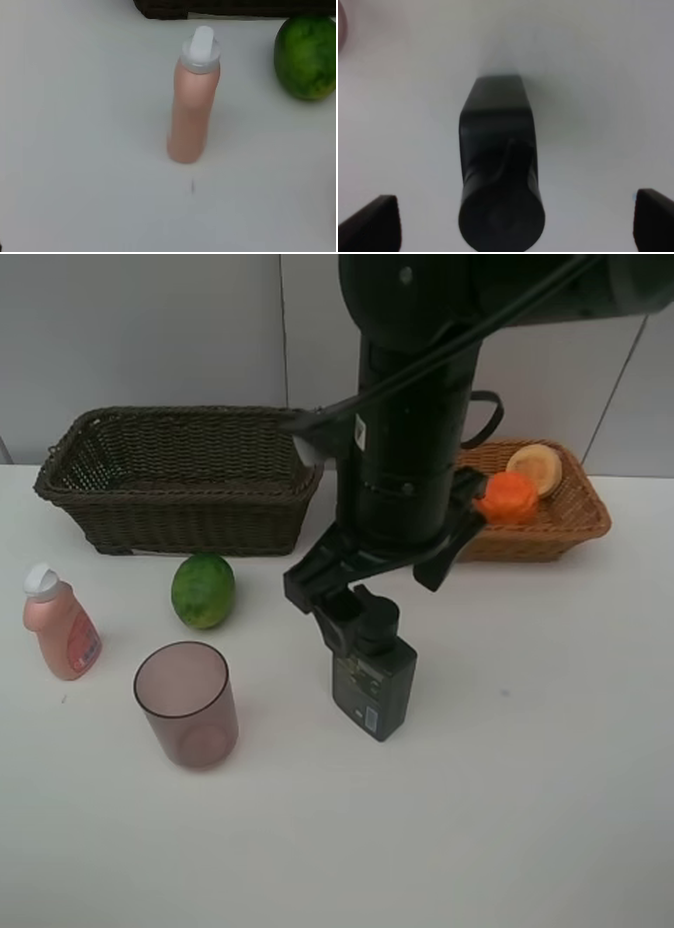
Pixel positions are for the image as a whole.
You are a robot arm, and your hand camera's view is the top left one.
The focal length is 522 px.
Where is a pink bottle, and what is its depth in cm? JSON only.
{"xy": [191, 95], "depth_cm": 36.4}
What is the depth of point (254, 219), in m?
0.409
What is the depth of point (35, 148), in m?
0.433
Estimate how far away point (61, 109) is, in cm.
45.9
